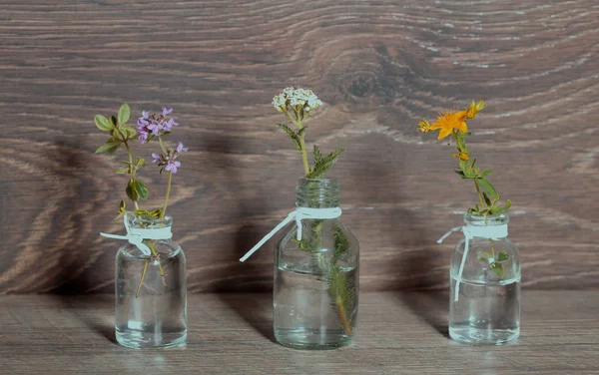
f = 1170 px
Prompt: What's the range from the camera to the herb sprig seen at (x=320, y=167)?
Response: 47.6 cm

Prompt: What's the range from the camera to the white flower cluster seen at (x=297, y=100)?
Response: 47.0 cm

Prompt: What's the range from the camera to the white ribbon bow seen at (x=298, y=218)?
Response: 47.7 cm

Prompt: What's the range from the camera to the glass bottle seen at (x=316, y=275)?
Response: 47.4 cm

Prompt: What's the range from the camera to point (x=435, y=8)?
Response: 54.9 cm

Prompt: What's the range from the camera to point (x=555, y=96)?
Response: 55.7 cm

